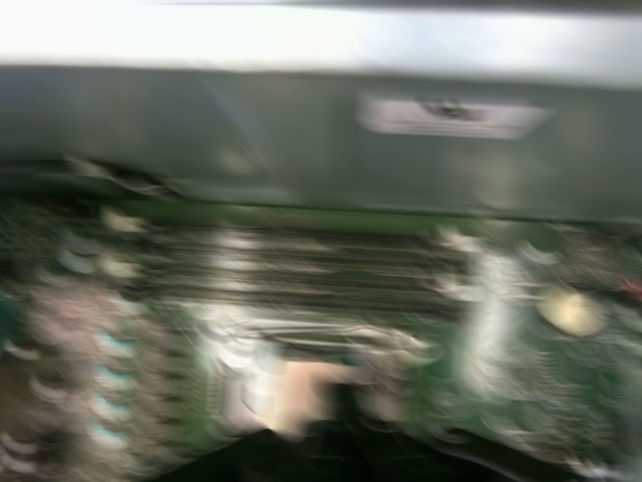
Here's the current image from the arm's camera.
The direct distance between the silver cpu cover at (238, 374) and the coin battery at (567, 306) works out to 15.0 cm.
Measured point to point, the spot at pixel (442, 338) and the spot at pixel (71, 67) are 17.4 cm apart.
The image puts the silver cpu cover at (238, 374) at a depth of 18.2 cm.
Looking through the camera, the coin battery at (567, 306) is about 17.5 cm away.
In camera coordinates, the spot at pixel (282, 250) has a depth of 18.6 cm.
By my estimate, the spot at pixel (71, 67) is 4.3 cm from the camera.
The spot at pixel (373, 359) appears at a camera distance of 17.7 cm.
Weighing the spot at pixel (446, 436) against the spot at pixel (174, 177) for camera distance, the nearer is the spot at pixel (446, 436).
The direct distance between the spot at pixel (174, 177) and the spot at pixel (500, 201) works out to 12.9 cm.
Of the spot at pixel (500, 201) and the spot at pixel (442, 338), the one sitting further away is the spot at pixel (442, 338).
